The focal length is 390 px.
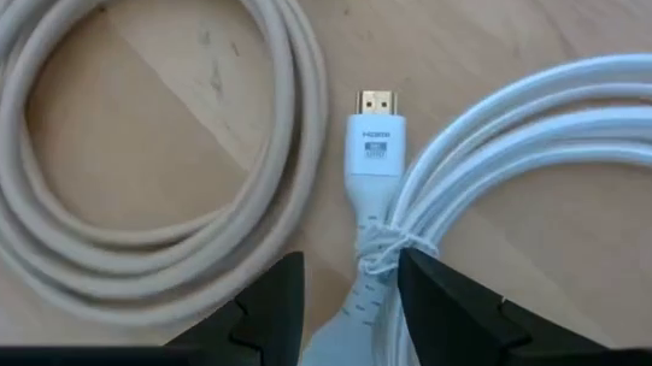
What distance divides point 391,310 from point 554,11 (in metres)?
0.106

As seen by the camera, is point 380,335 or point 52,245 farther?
point 52,245

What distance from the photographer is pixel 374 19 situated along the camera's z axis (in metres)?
0.134

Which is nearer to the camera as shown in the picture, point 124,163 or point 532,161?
point 532,161

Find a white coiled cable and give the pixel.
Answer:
[530,136]

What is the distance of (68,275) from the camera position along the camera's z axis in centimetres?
13.1

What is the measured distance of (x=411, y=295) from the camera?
95 millimetres

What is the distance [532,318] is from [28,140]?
17.2 centimetres

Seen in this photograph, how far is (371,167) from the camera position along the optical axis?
0.383 feet

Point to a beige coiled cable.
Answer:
[145, 160]

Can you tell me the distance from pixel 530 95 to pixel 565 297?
60 mm

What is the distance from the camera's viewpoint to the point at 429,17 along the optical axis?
13.2cm

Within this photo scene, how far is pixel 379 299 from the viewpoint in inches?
4.29

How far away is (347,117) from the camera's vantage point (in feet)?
0.425

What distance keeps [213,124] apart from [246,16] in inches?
1.62

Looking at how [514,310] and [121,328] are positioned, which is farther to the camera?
[121,328]

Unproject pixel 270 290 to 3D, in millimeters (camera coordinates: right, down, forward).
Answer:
(-11, 21, 76)

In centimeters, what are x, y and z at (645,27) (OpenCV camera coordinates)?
(9.7, -4.7, 12.2)

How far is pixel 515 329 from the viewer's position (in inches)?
2.44
